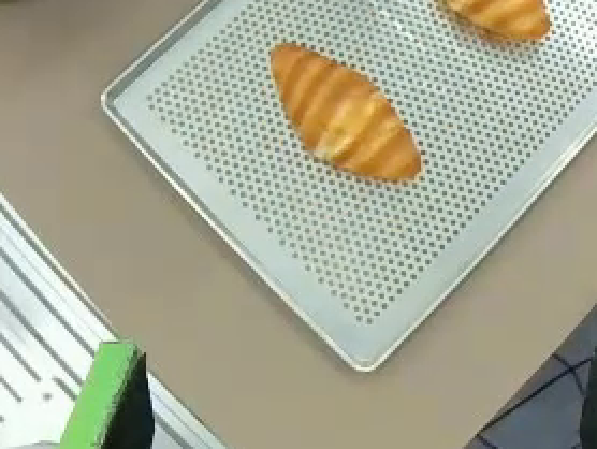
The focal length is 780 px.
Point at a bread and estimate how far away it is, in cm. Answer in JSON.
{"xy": [342, 119], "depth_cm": 57.8}
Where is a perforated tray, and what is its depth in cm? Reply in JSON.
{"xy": [361, 254], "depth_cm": 60.0}
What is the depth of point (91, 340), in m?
0.700
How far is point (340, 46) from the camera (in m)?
0.639
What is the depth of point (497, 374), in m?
0.588
